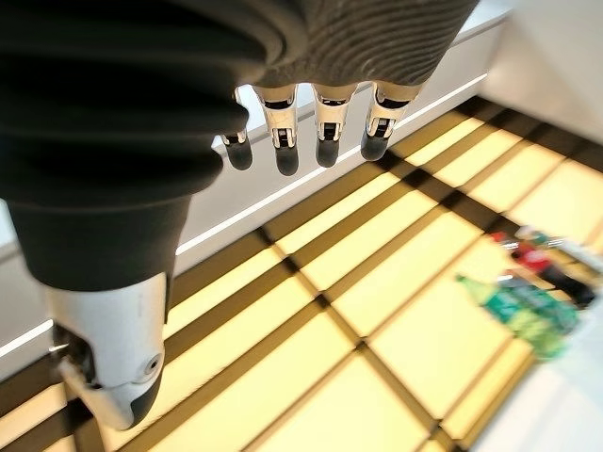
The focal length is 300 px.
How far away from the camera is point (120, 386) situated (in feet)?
0.39

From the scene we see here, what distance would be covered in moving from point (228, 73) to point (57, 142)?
0.04 m

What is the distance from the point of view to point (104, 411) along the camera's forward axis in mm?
127

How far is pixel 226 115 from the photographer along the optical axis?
6.8 centimetres

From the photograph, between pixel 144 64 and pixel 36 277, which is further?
pixel 36 277

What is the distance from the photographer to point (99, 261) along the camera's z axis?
0.08 metres

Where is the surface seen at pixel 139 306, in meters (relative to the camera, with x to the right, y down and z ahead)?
(-0.049, 0.022, 0.099)

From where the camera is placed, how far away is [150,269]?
0.297ft

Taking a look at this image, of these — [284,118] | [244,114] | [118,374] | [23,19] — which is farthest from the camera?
[284,118]

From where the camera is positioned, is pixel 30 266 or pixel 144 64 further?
pixel 30 266

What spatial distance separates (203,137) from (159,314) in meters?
0.07

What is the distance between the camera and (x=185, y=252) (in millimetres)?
903

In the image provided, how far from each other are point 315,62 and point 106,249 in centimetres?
7.6

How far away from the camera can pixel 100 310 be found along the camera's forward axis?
9.3cm

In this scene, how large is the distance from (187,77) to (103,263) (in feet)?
0.18

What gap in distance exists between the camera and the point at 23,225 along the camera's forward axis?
7.2cm

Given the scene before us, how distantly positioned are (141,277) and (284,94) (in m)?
0.09

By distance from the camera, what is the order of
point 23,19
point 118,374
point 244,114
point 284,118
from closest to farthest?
point 23,19 < point 244,114 < point 118,374 < point 284,118

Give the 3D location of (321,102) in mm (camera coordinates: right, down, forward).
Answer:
(16, -63, 136)

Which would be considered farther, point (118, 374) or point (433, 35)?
point (118, 374)

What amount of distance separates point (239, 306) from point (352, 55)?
0.83 meters

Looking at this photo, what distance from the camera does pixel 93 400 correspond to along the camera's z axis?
0.12 meters

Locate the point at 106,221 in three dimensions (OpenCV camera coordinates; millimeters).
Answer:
(-44, -4, 72)
